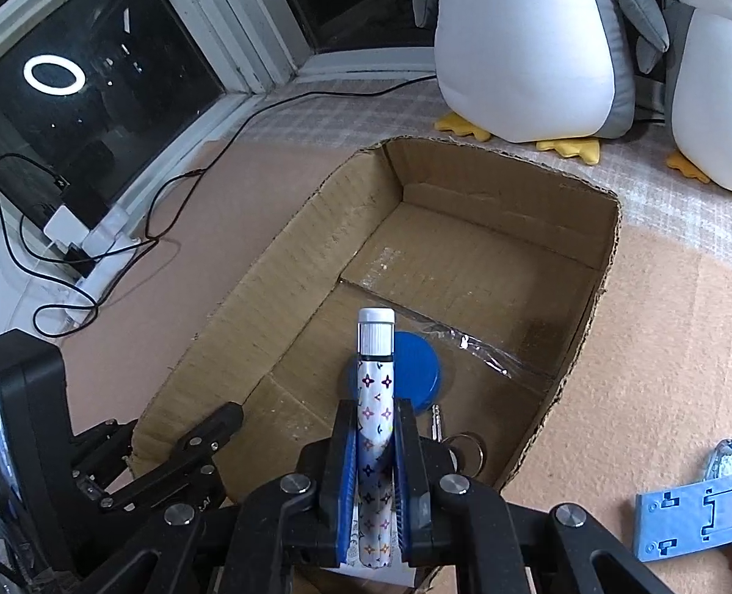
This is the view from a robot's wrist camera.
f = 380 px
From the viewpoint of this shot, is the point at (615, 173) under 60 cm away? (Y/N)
Y

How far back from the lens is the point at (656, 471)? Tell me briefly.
It's about 13.5 cm away.

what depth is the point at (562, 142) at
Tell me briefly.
The point at (562, 142) sits about 26.3 cm away.

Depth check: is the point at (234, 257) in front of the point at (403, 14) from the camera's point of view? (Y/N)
Y

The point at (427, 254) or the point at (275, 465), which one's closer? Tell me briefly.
Looks like the point at (275, 465).

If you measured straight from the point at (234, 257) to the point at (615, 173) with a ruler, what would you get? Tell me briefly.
approx 33.3 cm

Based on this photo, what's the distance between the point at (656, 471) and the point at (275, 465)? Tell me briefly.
21.5 cm or so.

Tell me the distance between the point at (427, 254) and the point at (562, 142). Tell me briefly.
They're about 15.8 cm apart.

